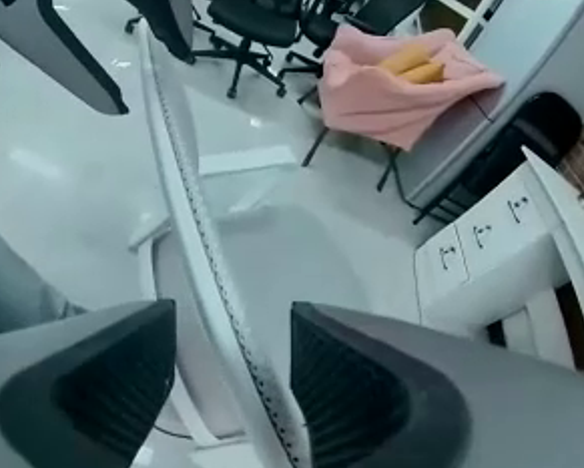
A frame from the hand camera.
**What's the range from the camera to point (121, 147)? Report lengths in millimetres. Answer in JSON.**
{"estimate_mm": 1108}

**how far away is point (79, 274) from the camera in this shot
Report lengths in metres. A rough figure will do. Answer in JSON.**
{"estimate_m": 0.85}

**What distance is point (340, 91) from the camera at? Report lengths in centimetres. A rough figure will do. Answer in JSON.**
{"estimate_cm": 128}

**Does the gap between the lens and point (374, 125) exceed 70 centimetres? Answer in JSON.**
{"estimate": true}

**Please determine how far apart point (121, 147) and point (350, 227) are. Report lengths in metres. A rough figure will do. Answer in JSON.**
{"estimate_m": 1.11}

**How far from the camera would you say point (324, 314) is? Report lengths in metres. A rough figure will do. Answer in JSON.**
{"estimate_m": 0.11}

